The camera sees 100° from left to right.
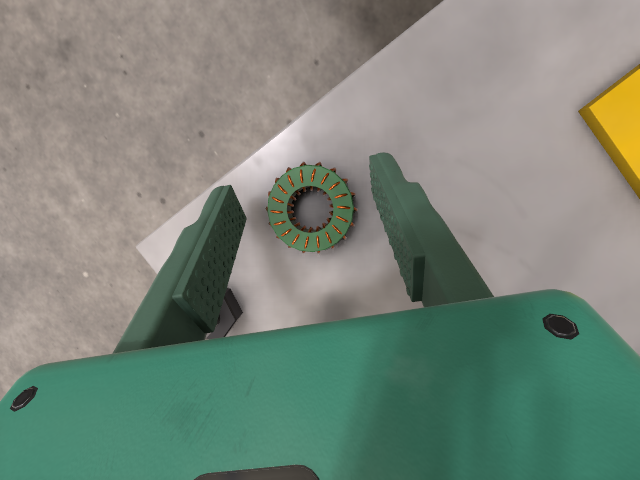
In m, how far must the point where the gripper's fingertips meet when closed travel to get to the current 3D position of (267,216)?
0.036

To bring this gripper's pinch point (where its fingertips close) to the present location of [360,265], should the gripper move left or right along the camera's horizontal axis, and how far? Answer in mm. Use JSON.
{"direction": "right", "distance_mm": 34}

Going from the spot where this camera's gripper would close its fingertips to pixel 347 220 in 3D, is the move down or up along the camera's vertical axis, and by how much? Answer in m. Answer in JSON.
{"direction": "down", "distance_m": 0.020}

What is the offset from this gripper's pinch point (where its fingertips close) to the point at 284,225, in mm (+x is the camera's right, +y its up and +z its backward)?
(-11, -22, -7)

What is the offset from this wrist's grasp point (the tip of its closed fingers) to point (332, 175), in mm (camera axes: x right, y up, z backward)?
(15, 4, 0)

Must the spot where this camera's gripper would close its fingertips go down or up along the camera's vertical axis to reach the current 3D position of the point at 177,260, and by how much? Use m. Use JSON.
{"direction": "down", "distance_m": 0.037}

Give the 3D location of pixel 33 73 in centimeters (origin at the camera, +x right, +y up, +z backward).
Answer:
(-63.7, 37.0, -59.5)

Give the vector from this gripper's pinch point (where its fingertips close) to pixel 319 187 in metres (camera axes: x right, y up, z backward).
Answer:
(0.009, -0.002, -0.002)

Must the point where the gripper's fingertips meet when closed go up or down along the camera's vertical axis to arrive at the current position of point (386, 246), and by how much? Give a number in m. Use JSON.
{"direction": "down", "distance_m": 0.034}

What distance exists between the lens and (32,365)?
28.53 inches

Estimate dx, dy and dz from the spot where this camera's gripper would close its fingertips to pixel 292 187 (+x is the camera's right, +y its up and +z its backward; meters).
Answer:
(-0.006, -0.002, -0.003)

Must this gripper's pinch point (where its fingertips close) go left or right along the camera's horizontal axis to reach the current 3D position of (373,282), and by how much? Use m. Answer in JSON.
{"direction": "right", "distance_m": 0.042}

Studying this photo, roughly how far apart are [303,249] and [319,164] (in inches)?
1.88

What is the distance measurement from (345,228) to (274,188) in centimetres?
4.5

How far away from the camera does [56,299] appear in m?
0.686

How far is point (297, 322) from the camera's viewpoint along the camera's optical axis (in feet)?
0.575

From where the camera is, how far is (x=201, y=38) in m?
0.559

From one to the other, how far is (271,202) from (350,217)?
44 millimetres

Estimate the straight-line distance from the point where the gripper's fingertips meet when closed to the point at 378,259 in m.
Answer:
0.065

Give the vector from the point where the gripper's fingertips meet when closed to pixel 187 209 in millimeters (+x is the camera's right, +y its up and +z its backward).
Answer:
(-74, -11, -25)
